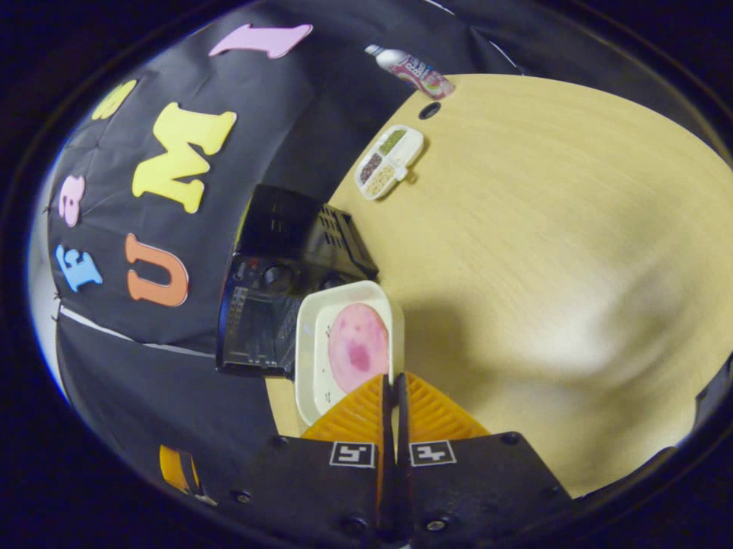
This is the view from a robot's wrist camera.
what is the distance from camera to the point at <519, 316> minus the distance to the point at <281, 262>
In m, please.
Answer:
-0.088
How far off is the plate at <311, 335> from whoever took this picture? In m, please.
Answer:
0.242
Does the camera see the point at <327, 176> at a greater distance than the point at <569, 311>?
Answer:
Yes.
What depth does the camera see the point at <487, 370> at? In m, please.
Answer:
0.184
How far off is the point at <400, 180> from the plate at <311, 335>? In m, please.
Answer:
0.277
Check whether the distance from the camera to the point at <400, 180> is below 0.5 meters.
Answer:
Yes.
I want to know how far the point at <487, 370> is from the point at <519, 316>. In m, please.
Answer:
0.064
